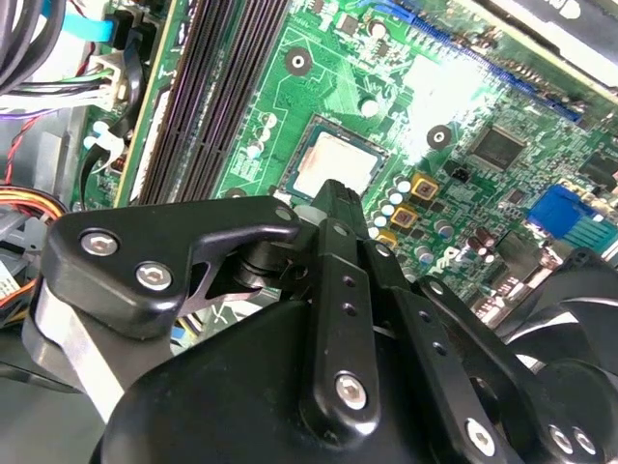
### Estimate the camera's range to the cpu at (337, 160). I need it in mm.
185 millimeters from the camera.

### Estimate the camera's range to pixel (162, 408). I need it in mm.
53 millimeters from the camera.

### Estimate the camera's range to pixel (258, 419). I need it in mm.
58 millimeters from the camera.

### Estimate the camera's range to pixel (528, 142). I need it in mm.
185 millimeters from the camera.

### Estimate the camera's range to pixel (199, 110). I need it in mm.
178 millimeters from the camera.

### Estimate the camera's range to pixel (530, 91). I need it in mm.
162 millimeters from the camera.

